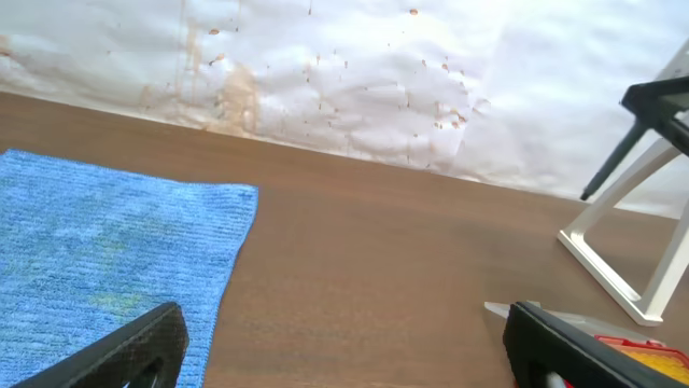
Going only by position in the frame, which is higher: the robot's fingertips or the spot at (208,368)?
In the frame, the robot's fingertips appear higher than the spot at (208,368).

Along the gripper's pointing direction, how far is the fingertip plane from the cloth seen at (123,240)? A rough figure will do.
Along where the gripper points, the separation between its tips and the cloth seen at (123,240) is 194 millimetres.

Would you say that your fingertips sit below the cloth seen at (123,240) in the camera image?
Yes.

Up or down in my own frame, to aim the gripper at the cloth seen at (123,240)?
For pointing at the cloth seen at (123,240), the required vertical shift in the tool frame is down.

